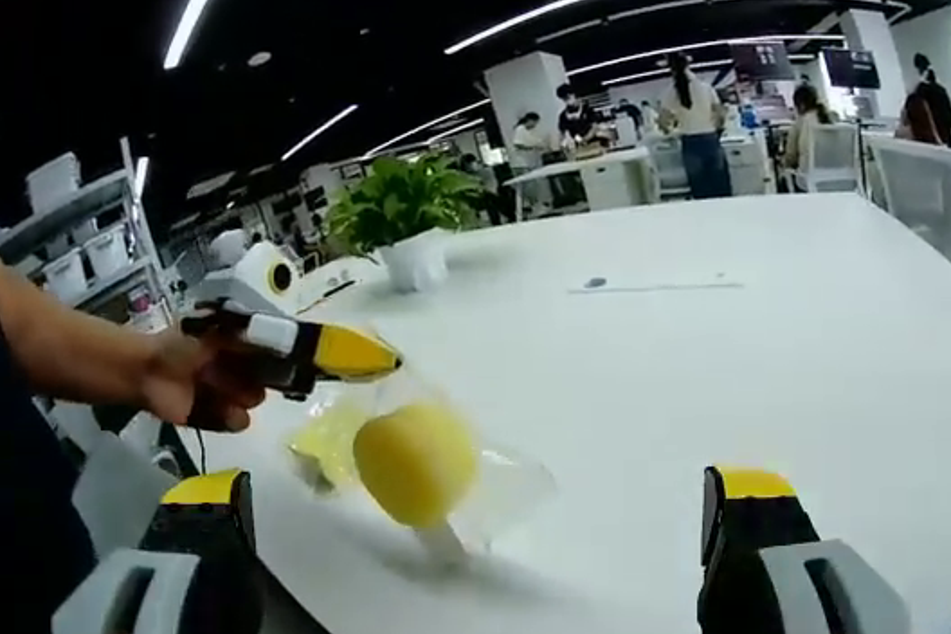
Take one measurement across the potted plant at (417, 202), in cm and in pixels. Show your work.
Real size ≈ 26.2 cm
Edges: (379, 251), (449, 164)
Size in pixels = √((449 − 379)² + (251 − 164)²) = 112 px
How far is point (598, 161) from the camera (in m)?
2.930
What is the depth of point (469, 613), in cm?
18.8
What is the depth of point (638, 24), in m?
4.091
